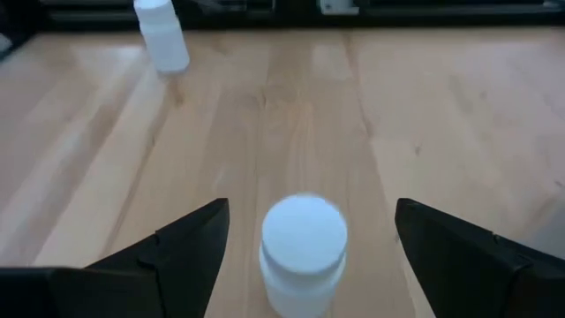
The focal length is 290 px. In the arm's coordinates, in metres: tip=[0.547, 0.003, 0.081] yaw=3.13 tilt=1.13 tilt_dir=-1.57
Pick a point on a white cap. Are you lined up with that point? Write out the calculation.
White cap: pixel (305, 226)
Where the gripper would land if lowered vertically: (310, 225)
Offset right in the picture: about -0.002 m
Offset up in the picture: about 0.000 m
Picture right, in the arm's axes = (cos(yaw), sin(yaw)) = (cos(3.13), sin(3.13)) = (-1.000, 0.012)
Picture up, in the arm's axes = (-sin(yaw), cos(yaw)) = (-0.012, -1.000)
Move = offset right * picture right + offset up * picture up = -0.002 * (-1.000, 0.012) + 0.000 * (-0.012, -1.000) = (0.002, 0.000) m
Goal = tip + move = (0.547, 0.003) + (0.002, 0.000) = (0.549, 0.003) m
Length of the move = sqrt(0.002^2 + 0.000^2) = 0.002 m
Lined up (within 0.02 m)? 0.002 < 0.02, so yes
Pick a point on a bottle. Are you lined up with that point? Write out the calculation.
Bottle: pixel (160, 26)
Where the gripper would land if lowered vertically: (310, 225)
Offset right in the picture: about -0.135 m
Offset up in the picture: about 0.229 m
Picture right, in the arm's axes = (cos(yaw), sin(yaw)) = (cos(3.13), sin(3.13)) = (-1.000, 0.012)
Picture up, in the arm's axes = (-sin(yaw), cos(yaw)) = (-0.012, -1.000)
Move = offset right * picture right + offset up * picture up = -0.135 * (-1.000, 0.012) + 0.229 * (-0.012, -1.000) = (0.132, -0.231) m
Goal = tip + move = (0.547, 0.003) + (0.132, -0.231) = (0.679, -0.228) m
Length of the move = sqrt(0.132^2 + (-0.231)^2) = 0.266 m
Lined up (within 0.02 m)? 0.266 >= 0.02, so no
